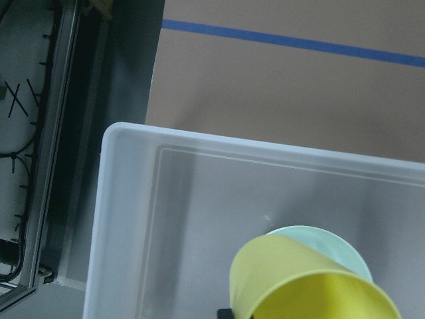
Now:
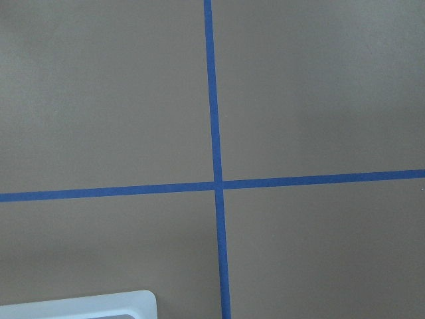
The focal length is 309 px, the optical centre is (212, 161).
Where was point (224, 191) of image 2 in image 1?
out of view
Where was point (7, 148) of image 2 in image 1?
out of view
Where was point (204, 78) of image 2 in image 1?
out of view
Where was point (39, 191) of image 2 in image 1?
[338, 42]
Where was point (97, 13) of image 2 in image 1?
out of view
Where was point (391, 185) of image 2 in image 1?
out of view
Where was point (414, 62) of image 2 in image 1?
out of view
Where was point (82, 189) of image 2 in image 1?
[390, 52]
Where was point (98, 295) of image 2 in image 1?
[385, 172]
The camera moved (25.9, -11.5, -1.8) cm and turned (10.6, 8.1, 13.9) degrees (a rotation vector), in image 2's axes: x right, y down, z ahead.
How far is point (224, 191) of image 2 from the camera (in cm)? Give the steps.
In image 1: out of view, so can't triangulate
Estimated depth ≈ 36.2 cm
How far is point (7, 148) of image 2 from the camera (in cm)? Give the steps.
In image 1: out of view, so can't triangulate
Estimated depth ≈ 36.8 cm
